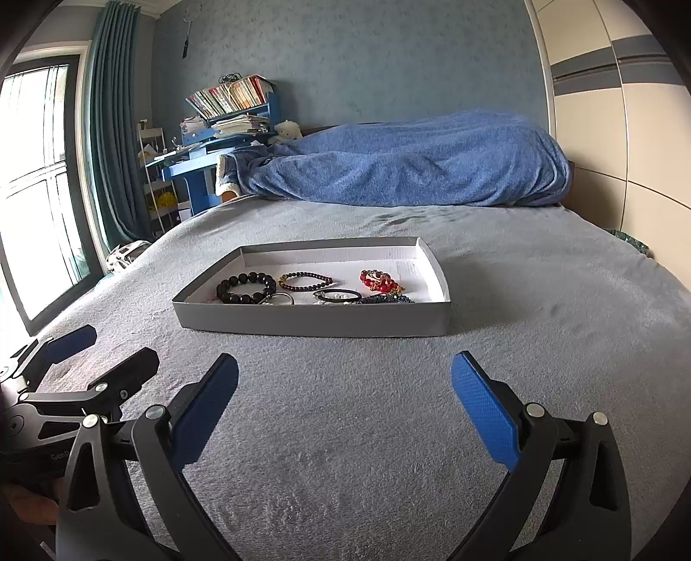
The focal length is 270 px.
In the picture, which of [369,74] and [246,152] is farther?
[369,74]

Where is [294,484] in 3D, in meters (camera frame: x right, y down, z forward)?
(-0.028, 0.118, 0.121)

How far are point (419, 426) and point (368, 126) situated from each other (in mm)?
1214

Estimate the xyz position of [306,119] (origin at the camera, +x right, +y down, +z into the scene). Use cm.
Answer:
(-23.5, -109.1, 152.4)

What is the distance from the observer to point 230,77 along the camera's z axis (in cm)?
131.3

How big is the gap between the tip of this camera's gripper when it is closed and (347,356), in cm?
9.7

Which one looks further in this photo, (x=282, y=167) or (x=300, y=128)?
(x=300, y=128)

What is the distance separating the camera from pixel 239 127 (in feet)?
3.591

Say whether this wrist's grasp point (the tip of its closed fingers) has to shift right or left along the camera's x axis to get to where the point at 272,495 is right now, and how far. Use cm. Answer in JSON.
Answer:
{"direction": "left", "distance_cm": 4.1}

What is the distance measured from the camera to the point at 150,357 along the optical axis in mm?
123

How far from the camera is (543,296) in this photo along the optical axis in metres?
0.264

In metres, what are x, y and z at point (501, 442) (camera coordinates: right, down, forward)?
(0.050, 0.050, 0.061)

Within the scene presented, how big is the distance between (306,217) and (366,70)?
136.5 cm

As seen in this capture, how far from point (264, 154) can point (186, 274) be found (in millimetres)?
919

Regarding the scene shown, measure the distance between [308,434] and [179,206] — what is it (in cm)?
216.4

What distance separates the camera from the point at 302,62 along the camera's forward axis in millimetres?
1323

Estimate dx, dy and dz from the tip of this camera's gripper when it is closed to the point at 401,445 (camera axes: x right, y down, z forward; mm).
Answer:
(37, 66, 13)

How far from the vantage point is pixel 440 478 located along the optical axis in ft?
0.380

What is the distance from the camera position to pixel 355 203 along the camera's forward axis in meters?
0.898

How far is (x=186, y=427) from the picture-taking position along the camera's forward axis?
0.207 ft

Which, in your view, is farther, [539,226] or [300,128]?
[300,128]

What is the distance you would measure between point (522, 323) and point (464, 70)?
1819mm

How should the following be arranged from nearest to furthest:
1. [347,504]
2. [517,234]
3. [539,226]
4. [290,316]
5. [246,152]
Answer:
1. [347,504]
2. [290,316]
3. [517,234]
4. [539,226]
5. [246,152]

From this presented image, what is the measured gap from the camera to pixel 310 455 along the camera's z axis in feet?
0.463

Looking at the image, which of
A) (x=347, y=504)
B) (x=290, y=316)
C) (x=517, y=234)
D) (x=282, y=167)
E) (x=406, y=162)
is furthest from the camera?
(x=282, y=167)

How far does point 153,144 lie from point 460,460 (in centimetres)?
251.5

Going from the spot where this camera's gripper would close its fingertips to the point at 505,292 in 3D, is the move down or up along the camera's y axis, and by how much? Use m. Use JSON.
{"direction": "up", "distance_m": 0.025}
